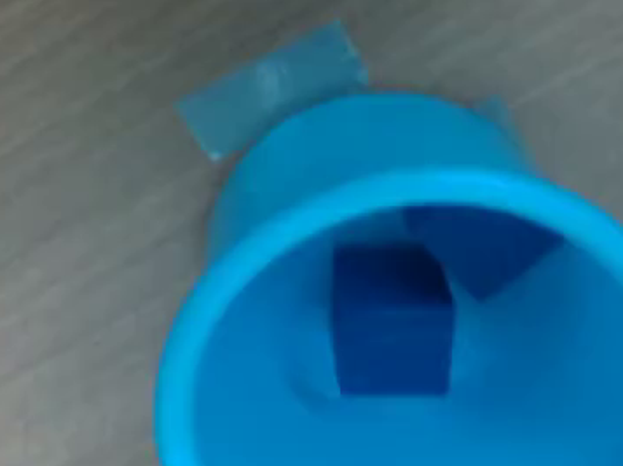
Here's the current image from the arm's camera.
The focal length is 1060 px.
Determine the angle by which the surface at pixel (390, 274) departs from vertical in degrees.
8
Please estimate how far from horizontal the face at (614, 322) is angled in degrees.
88
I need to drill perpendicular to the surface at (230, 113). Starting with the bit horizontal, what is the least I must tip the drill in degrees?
90
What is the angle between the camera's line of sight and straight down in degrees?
26
